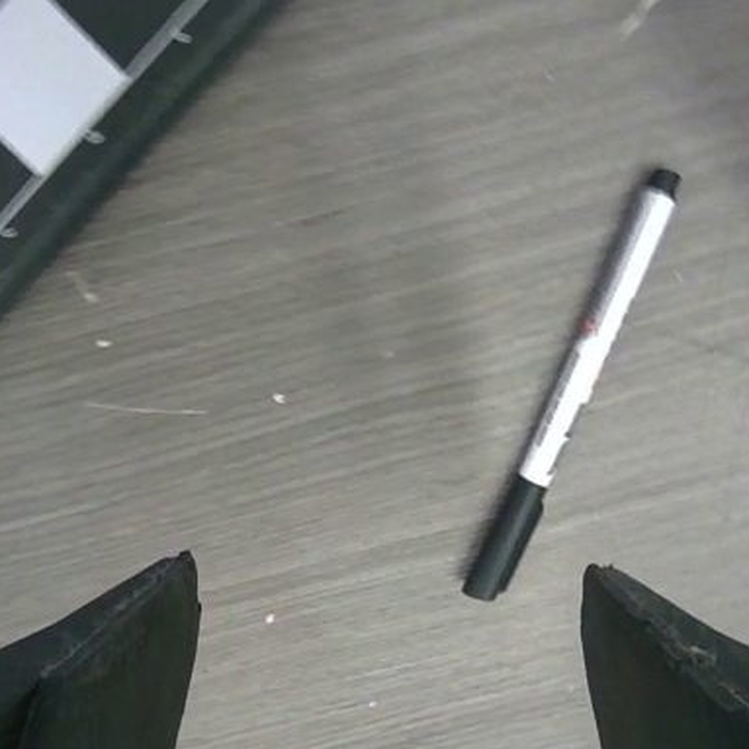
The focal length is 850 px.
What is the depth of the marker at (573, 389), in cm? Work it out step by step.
True size ≈ 14.0 cm
Opposite edges: (480, 598), (672, 172)
Size in pixels = √((672 - 480)² + (598 - 172)²) = 467 px
Distance from the camera = focal length × true size / size in pixels = 850 × 14.0 / 467 = 25.5 cm
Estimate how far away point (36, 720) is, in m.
0.08
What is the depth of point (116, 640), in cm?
10.4
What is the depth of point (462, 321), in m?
0.26
